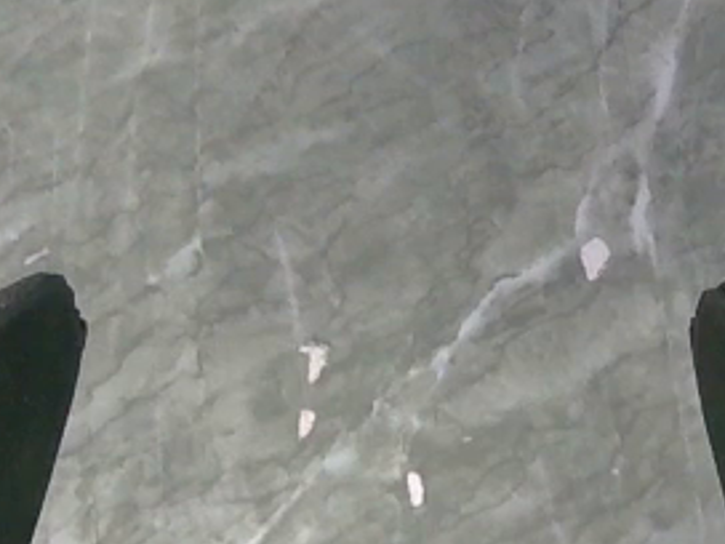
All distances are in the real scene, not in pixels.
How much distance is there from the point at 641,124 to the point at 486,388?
0.084m

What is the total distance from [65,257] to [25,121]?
41mm

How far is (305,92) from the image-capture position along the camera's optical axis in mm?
288

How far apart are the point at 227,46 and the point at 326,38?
2.8 centimetres

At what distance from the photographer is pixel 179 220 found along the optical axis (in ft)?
0.926

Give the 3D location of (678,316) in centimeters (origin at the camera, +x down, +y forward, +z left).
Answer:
(1.1, 27.0, -8.2)

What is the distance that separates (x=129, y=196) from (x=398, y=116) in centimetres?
7.5

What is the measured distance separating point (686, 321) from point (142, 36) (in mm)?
168

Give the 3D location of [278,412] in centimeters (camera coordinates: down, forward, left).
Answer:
(3.5, 27.0, 2.1)

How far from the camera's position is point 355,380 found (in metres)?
0.271

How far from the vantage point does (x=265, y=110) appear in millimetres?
288

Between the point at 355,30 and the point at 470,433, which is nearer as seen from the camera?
the point at 470,433

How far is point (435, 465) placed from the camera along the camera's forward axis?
266mm

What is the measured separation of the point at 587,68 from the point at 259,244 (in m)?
0.102

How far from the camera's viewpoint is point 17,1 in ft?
0.978

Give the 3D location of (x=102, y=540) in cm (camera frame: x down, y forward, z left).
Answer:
(6.5, 26.6, 6.3)

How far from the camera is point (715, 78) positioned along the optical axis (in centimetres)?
28.3

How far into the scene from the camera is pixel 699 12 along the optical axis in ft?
0.944

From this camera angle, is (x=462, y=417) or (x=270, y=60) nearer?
(x=462, y=417)

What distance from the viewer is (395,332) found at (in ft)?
0.895
